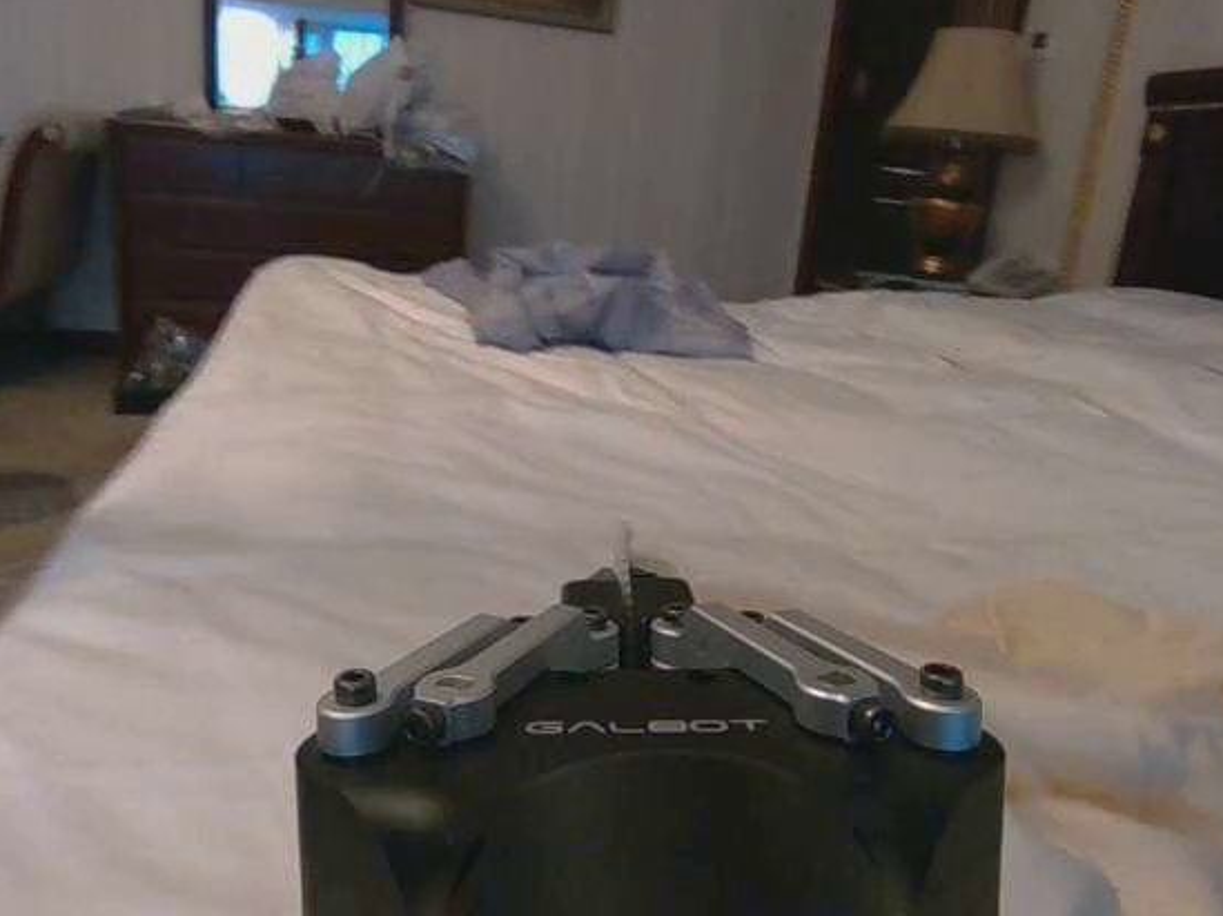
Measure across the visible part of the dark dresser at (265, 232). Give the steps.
Actual size ≈ 113.7 cm
Edge pixels: (119, 241), (464, 221)
Size in pixels = √((464 - 119)² + (241 - 221)²) = 346 px
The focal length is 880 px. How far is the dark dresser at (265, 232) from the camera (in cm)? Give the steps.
Depth = focal length × actual size / size in pixels = 880 × 113.7 / 346 = 289.2 cm
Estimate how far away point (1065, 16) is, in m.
2.523
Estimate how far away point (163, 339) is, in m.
2.907
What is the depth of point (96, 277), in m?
3.305
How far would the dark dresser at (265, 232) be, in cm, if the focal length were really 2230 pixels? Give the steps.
Depth = focal length × actual size / size in pixels = 2230 × 113.7 / 346 = 732.8 cm
